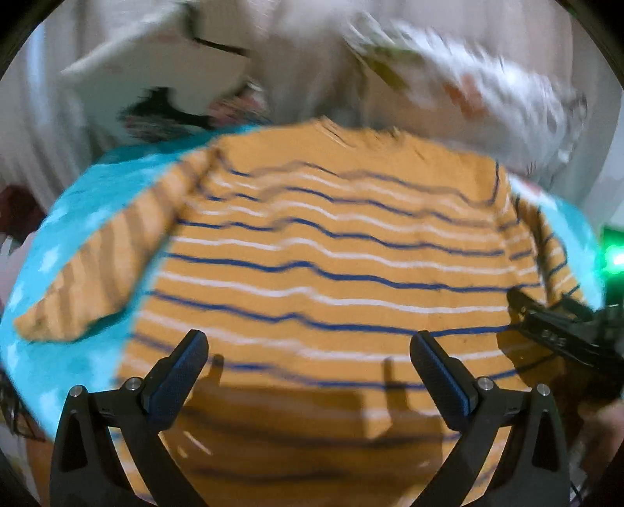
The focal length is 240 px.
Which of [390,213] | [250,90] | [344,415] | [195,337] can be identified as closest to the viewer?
[195,337]

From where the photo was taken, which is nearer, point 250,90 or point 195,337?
point 195,337

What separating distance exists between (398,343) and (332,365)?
0.05m

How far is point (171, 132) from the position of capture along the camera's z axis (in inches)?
13.50

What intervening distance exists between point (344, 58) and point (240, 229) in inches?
12.75

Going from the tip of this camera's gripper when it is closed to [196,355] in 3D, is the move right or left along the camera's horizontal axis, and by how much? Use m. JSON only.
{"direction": "left", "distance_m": 0.051}

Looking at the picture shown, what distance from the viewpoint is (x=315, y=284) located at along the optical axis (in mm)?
182

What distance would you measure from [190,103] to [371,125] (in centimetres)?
30.8

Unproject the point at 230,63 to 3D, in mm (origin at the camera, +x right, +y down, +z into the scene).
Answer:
(-114, -285, 244)

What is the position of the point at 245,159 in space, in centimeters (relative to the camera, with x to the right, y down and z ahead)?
(-7.8, -12.4, 26.9)

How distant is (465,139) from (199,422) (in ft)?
1.67

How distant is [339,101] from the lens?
1.181 ft

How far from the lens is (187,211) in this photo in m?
0.22

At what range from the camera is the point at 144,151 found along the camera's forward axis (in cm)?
32.8

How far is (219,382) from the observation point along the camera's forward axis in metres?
0.14

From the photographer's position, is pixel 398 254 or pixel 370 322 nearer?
pixel 370 322

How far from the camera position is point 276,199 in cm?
22.9

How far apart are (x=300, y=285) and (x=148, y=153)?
14.89 inches

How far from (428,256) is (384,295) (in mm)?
60

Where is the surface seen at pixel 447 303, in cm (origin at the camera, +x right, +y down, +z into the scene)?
(11.3, 3.5, 17.2)

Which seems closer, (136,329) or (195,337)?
(195,337)

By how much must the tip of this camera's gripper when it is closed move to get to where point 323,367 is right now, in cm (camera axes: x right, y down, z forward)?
(0.9, 3.6, 1.8)

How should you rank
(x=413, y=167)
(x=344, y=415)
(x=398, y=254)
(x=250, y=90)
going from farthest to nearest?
(x=250, y=90), (x=413, y=167), (x=398, y=254), (x=344, y=415)

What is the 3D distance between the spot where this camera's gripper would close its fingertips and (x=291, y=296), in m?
0.05

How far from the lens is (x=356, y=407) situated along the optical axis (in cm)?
13.3

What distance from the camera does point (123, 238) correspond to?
0.18 metres

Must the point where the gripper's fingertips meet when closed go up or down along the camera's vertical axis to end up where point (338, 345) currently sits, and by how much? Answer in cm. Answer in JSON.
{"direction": "down", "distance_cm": 2.3}
